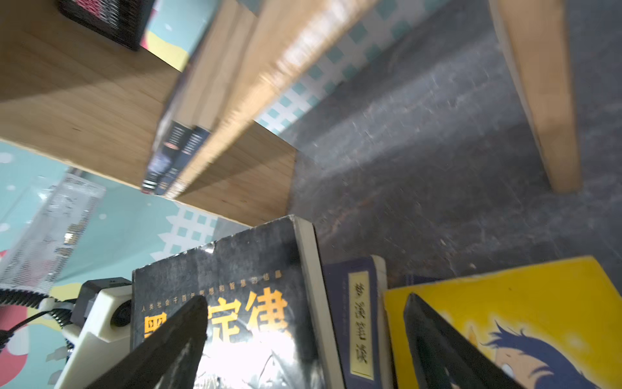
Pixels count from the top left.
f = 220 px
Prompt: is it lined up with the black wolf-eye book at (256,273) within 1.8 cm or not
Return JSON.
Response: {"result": false}

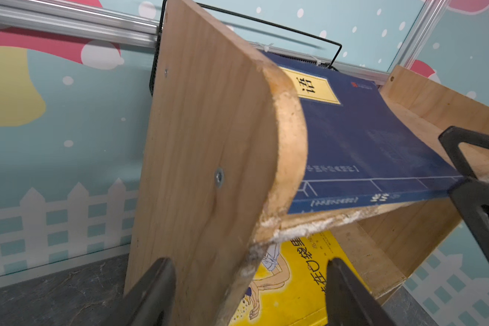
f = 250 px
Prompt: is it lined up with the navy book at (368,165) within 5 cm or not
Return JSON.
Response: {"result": false}

